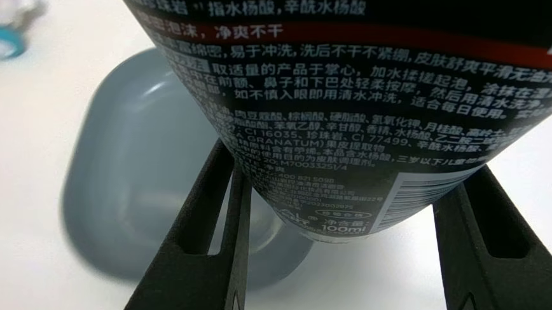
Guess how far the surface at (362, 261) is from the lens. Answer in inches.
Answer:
8.6 in
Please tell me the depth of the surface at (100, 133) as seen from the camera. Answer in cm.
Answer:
23.9 cm
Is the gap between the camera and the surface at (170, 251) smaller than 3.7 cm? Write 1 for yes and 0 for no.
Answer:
0
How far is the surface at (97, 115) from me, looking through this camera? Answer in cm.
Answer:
23.7 cm
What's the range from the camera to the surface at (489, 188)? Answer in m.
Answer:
0.097 m
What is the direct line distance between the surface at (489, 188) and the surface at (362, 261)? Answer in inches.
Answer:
5.1 in
